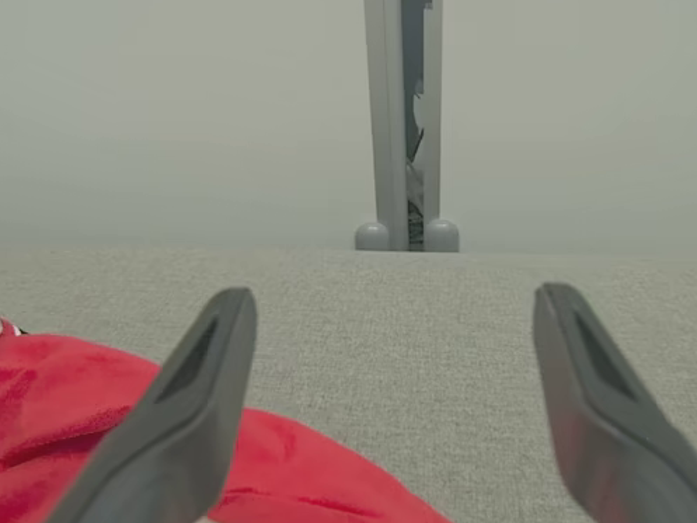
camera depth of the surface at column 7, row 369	11 in
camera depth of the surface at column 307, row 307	16 in
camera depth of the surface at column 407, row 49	27 in
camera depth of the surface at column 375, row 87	27 in
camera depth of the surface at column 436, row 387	13 in
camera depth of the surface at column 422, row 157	29 in
